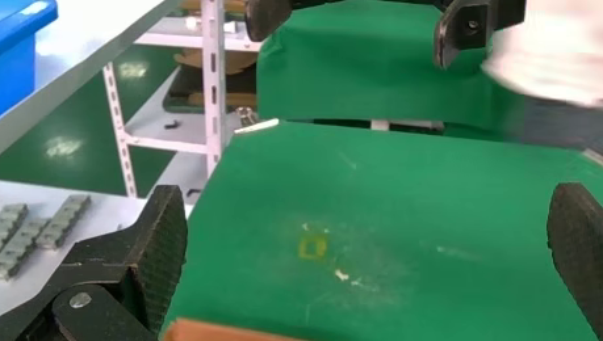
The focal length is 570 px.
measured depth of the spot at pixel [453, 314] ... 61.1 cm
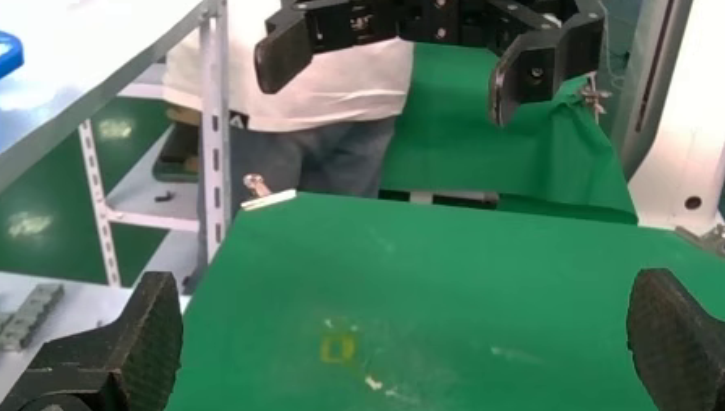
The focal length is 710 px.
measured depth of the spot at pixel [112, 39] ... 58.3 cm
